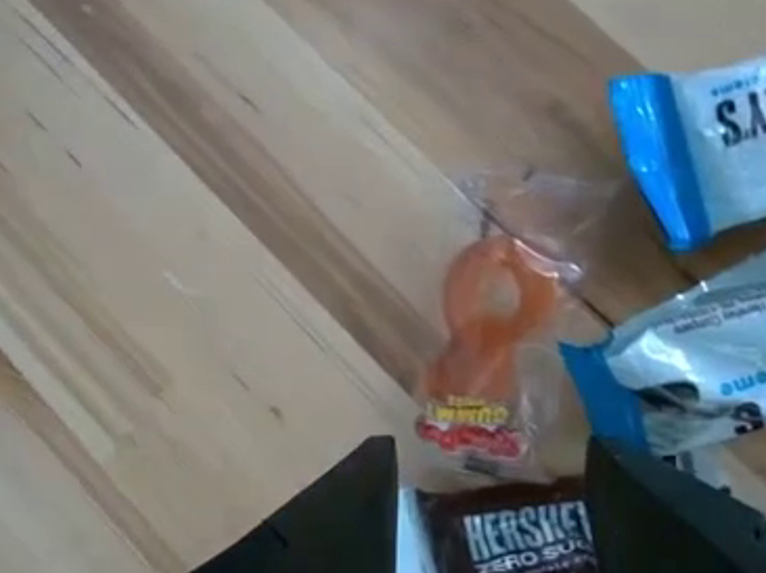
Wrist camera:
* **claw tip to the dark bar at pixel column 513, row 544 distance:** 0.045 m
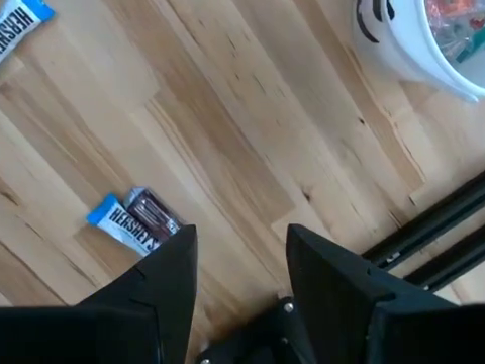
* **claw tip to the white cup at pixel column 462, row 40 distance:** 0.251 m
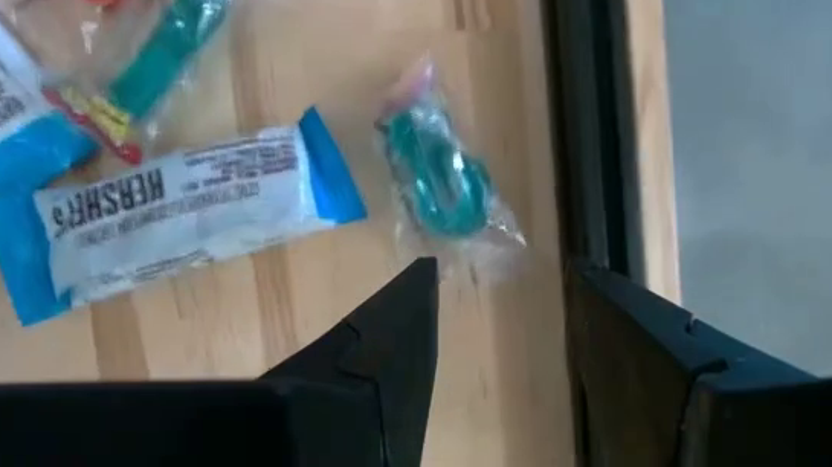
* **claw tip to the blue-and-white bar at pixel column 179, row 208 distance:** 0.084 m
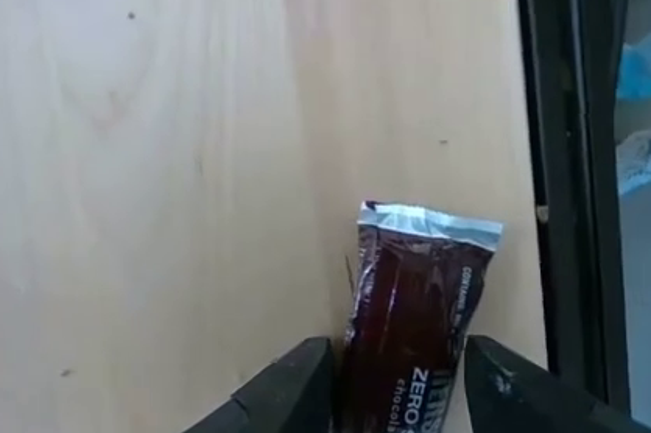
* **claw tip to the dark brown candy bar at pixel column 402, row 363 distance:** 0.015 m
